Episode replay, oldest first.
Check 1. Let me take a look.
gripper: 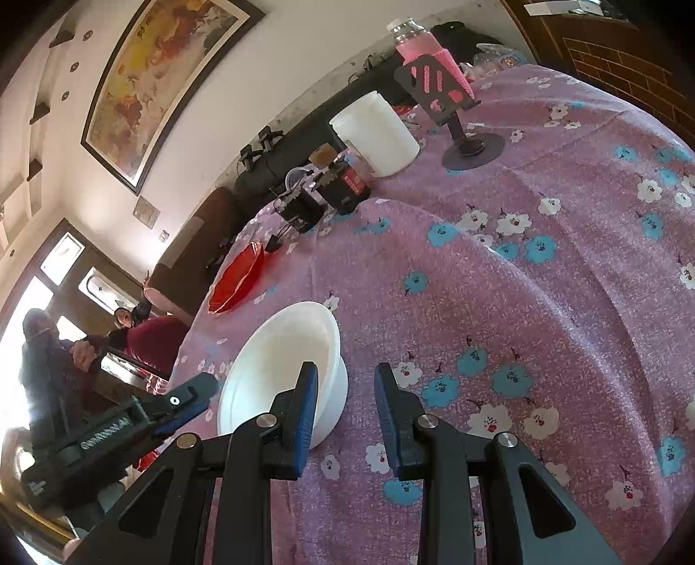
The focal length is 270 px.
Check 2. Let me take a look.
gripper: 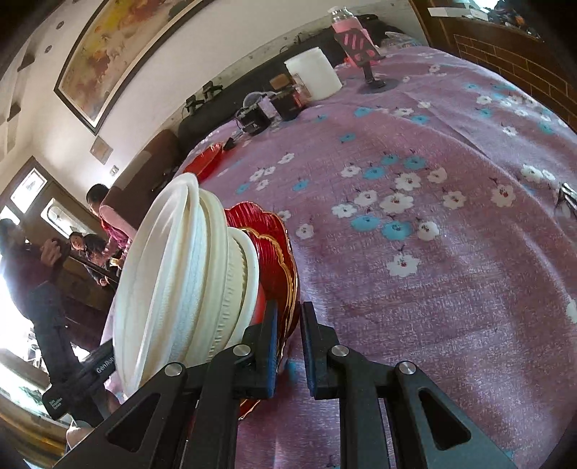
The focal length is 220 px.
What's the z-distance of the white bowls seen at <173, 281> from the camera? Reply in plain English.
The camera is 3.1in from the white bowls seen at <173, 281>.
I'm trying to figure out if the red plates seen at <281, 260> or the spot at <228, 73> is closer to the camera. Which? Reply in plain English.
The red plates seen at <281, 260>, I think.
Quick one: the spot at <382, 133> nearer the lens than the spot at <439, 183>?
no
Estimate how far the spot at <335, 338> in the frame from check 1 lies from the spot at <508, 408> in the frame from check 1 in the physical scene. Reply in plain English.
I'd say 4.2in.
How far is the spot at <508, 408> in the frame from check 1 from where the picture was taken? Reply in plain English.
About 4.3in.
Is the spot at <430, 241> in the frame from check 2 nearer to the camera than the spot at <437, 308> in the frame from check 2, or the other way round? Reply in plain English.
It looks like the spot at <437, 308> in the frame from check 2 is nearer.
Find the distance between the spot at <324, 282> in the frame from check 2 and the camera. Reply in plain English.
6.4in from the camera.
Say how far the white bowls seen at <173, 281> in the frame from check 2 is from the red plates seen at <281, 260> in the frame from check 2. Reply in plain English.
It's about 2.5in.
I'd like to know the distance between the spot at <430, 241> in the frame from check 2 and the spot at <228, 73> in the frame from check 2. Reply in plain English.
Best guess: 72.6in.
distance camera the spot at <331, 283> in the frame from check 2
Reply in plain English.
6.2in, roughly.
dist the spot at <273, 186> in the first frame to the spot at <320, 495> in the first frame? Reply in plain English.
Around 64.0in, point to point.
